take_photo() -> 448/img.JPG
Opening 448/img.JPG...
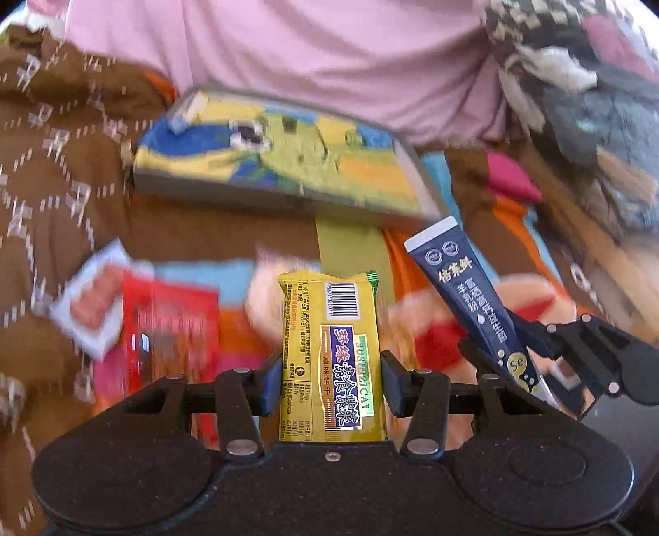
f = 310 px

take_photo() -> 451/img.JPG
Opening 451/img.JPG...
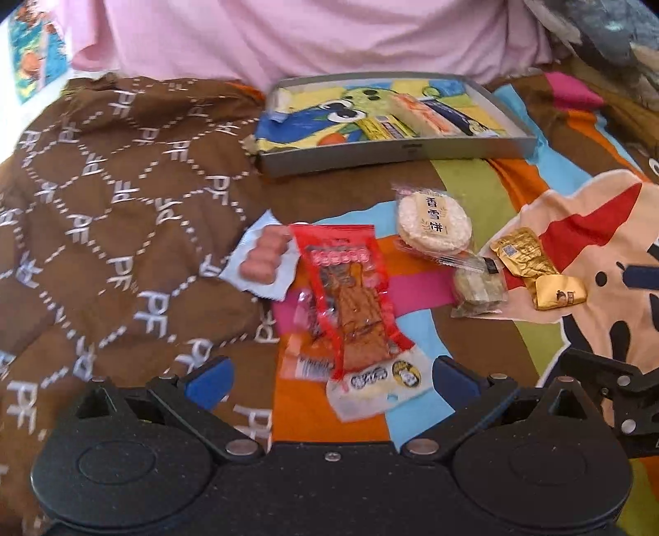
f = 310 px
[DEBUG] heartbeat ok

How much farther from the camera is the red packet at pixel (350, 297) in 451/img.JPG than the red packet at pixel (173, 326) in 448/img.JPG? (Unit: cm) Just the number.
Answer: 3.6
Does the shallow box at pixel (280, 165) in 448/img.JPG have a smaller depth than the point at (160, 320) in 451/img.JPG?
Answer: no
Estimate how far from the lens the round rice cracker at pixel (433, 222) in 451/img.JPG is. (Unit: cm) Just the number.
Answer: 26.2
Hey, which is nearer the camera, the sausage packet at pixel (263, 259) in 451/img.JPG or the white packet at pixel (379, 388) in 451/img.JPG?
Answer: white packet
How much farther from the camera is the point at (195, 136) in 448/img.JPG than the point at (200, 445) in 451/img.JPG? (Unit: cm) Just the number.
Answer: 27.9
